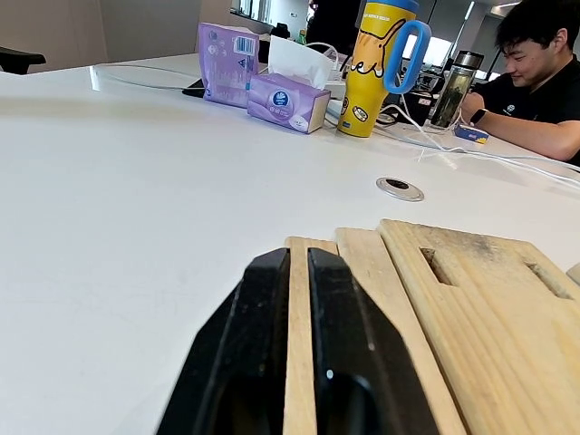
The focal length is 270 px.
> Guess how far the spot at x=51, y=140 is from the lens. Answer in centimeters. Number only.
27.1
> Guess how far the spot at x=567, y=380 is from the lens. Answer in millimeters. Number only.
125
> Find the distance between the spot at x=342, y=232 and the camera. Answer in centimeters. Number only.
20.2
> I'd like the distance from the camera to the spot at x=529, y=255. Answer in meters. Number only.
0.216
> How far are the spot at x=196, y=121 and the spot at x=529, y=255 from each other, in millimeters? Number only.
424
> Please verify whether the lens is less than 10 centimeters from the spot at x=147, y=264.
no
